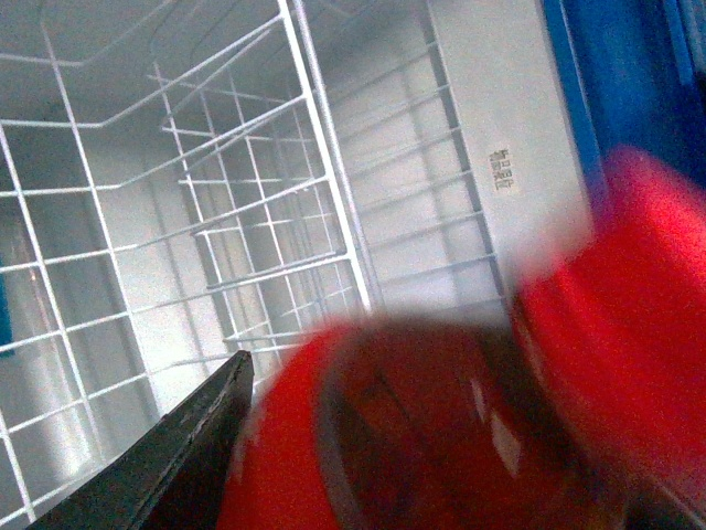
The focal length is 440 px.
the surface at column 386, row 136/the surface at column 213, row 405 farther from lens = the surface at column 386, row 136
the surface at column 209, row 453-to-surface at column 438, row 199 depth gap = 339 mm
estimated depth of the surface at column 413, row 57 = 392 mm
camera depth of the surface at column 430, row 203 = 416 mm
